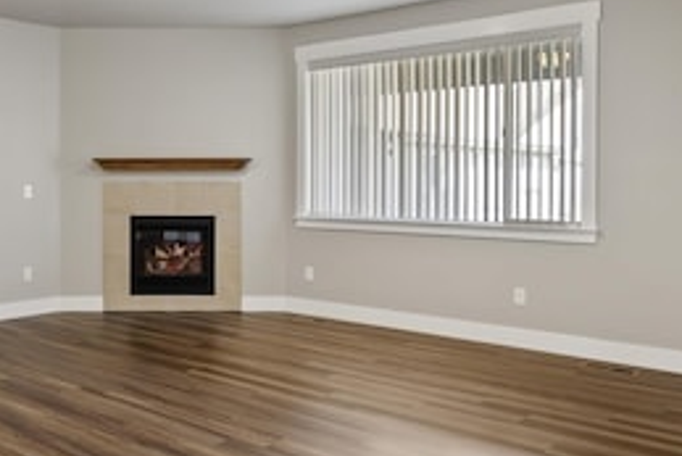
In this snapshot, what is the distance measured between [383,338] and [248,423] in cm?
222

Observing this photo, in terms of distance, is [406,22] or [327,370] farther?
[406,22]

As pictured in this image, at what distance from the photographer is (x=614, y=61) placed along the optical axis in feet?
17.1

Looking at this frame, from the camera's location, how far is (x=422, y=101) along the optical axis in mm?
5909

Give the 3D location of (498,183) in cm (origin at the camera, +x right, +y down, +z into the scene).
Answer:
(109, -35, 563)

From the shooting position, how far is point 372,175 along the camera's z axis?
6.19 metres

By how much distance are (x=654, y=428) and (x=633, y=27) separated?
8.59ft

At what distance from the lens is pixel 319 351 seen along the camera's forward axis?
5055mm

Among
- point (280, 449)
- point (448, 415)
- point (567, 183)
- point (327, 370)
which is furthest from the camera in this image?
point (567, 183)

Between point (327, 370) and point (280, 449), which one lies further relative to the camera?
point (327, 370)

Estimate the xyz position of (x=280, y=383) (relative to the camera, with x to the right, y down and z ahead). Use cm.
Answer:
(-40, 92, 424)

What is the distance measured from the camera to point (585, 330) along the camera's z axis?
5.39 meters

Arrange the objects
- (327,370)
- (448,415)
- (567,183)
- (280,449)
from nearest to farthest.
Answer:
(280,449)
(448,415)
(327,370)
(567,183)

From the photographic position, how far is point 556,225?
543cm

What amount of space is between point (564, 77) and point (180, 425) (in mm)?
3643

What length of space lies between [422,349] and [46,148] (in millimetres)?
3667

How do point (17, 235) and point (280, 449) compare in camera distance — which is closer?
point (280, 449)

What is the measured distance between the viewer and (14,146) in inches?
224

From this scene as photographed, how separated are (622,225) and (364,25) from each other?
2.49 m

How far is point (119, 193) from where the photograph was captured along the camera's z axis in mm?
6202

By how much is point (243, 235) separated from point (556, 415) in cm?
329

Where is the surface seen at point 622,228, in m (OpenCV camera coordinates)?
(1.77, -0.02, 5.26)

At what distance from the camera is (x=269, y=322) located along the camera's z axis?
602cm
